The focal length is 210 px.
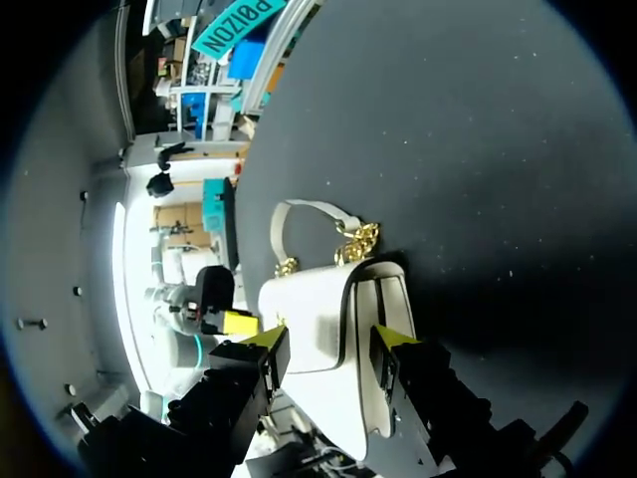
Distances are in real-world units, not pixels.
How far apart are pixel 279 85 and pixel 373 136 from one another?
32.2cm

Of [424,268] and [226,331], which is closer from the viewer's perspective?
[424,268]

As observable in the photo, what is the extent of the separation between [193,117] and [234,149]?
40.15 inches

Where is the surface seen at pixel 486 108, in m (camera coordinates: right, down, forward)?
(0.080, -0.071, 0.067)

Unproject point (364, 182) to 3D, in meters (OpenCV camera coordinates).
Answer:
(0.027, -0.050, 0.154)

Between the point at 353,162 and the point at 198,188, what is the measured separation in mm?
3409

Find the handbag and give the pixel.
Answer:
[310, 310]

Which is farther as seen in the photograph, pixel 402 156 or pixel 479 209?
pixel 402 156

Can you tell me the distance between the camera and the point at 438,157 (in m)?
0.100

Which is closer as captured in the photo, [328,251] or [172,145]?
[328,251]

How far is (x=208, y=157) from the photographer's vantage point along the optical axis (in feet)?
9.212

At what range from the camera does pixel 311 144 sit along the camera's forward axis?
0.725 ft

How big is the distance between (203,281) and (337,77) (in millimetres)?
339

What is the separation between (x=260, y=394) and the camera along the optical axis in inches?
2.37

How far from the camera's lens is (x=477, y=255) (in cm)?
8.7

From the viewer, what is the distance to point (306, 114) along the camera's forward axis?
22.7 centimetres

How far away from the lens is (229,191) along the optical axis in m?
1.384

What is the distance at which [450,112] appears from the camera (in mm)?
86
